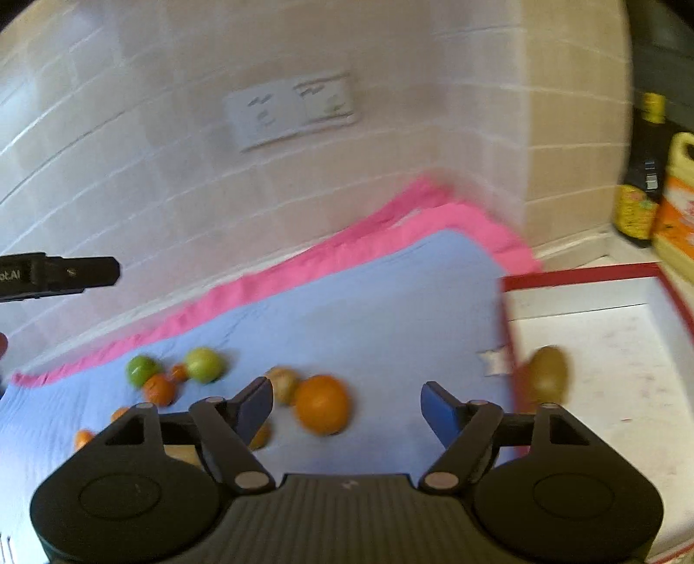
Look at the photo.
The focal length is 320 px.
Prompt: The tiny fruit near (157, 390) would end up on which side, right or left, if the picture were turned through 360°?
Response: left

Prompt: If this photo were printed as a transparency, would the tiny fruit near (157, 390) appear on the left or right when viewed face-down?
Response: right

